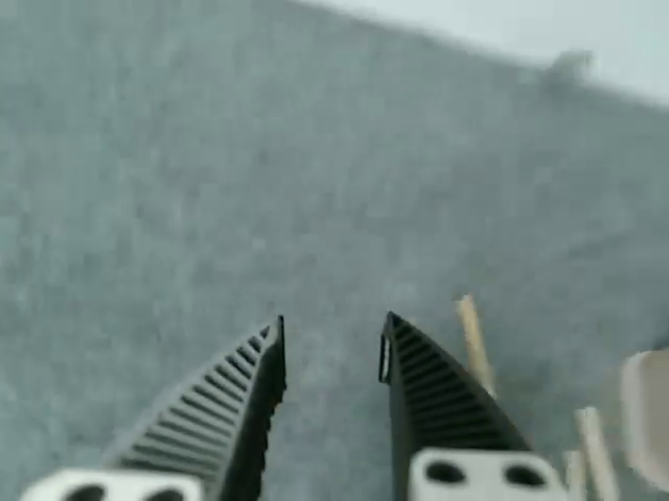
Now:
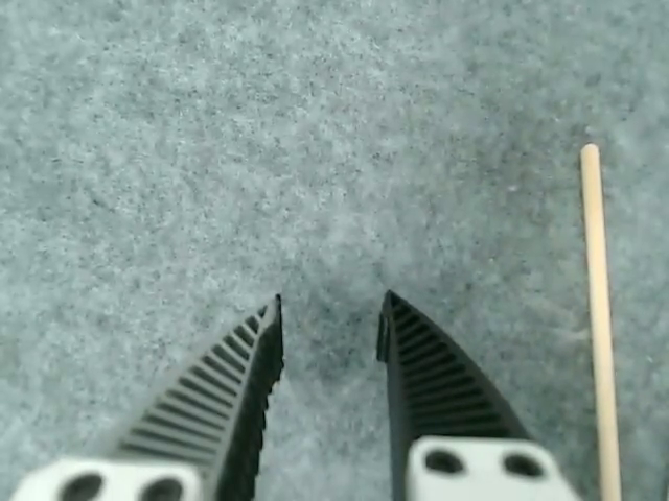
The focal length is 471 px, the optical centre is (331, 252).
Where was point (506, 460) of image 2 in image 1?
on the gripper
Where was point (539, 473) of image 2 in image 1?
on the gripper
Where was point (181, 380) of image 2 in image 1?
on the gripper
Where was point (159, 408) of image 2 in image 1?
on the gripper
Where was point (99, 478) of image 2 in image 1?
on the gripper
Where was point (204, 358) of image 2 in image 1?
on the gripper
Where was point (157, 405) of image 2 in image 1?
on the gripper
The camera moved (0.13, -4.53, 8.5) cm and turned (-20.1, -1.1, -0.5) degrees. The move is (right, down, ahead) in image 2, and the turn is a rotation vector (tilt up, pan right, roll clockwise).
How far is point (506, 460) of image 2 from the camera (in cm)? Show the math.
Same point in image 1: it moves with the camera, so can't triangulate
Depth by eye ≈ 8.1 cm
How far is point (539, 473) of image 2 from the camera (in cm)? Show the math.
Same point in image 1: it moves with the camera, so can't triangulate
Depth by eye ≈ 7.8 cm
